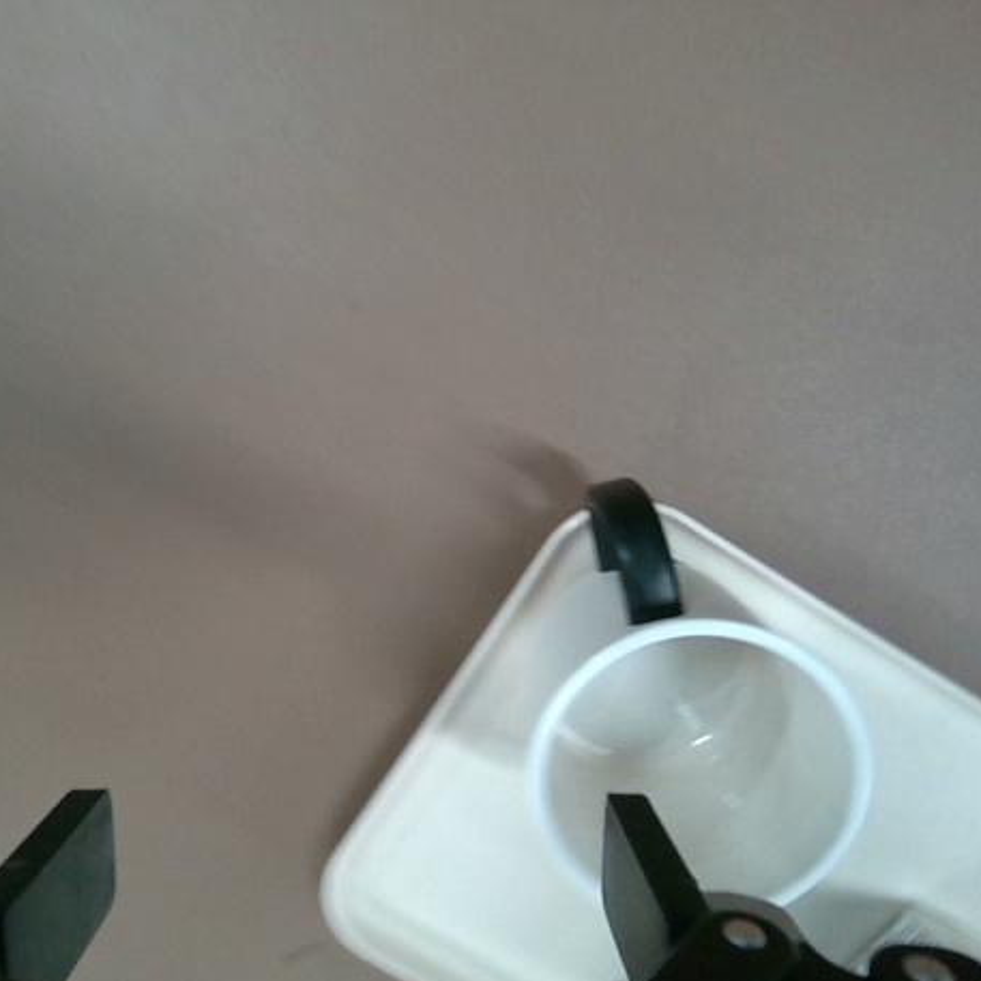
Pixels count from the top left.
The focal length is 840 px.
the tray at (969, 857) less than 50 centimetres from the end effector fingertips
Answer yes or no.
Yes
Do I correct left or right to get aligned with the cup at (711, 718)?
The answer is right.
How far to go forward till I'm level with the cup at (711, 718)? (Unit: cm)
14.8 centimetres along the approach axis.
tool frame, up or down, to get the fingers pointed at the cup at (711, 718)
To aim directly at the cup at (711, 718), the end effector must shift, in its own frame, down.
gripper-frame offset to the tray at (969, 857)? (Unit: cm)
Shift 22.8 centimetres to the right, 8.1 centimetres down and 15.1 centimetres forward.
